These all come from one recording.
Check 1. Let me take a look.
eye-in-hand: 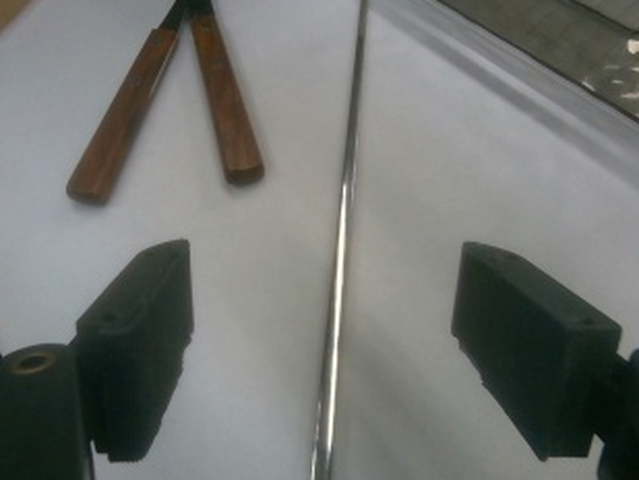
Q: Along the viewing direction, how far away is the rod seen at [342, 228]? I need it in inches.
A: 6.8 inches.
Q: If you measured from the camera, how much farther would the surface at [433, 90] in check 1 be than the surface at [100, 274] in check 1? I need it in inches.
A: 1.3 inches.
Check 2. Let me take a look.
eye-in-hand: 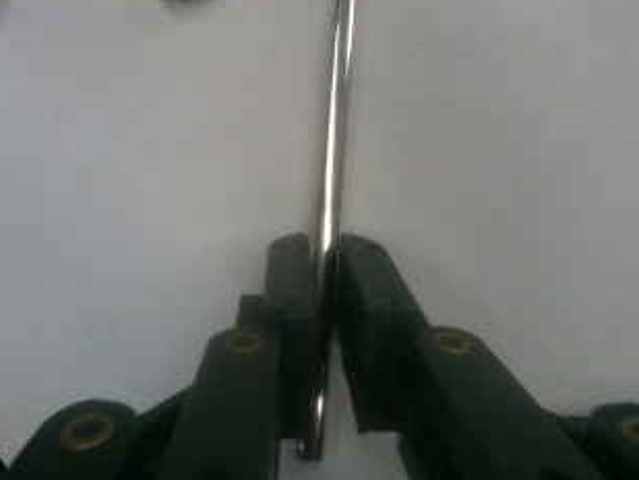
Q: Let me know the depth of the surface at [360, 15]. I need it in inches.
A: 4.9 inches.
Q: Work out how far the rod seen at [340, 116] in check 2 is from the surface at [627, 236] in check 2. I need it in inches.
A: 3.1 inches.
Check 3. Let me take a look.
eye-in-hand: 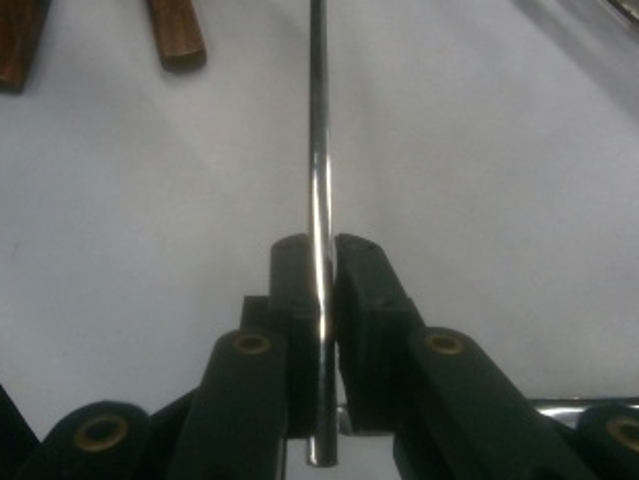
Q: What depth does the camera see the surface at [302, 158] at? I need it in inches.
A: 6.1 inches.
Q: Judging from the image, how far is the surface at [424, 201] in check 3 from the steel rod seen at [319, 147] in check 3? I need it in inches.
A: 1.6 inches.
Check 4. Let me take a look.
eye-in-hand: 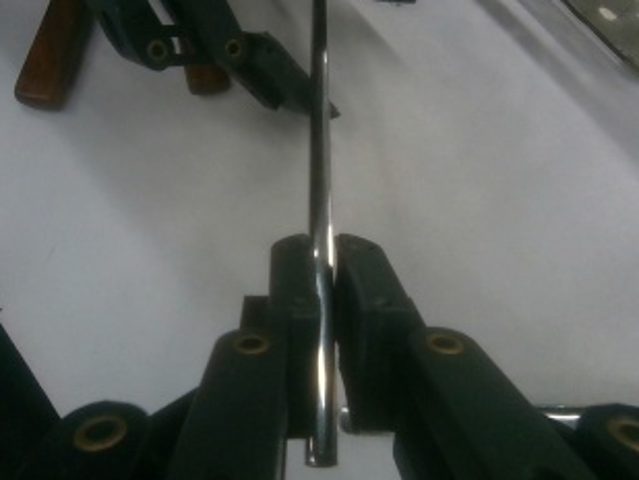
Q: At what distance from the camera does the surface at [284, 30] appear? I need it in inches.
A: 7.1 inches.
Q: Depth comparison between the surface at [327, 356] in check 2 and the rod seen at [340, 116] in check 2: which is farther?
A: The rod seen at [340, 116] in check 2.
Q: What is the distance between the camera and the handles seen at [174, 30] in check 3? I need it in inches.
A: 5.9 inches.
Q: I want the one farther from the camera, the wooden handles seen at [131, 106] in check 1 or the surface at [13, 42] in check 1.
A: The surface at [13, 42] in check 1.
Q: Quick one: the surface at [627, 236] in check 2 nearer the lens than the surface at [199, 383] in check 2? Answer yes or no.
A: No.
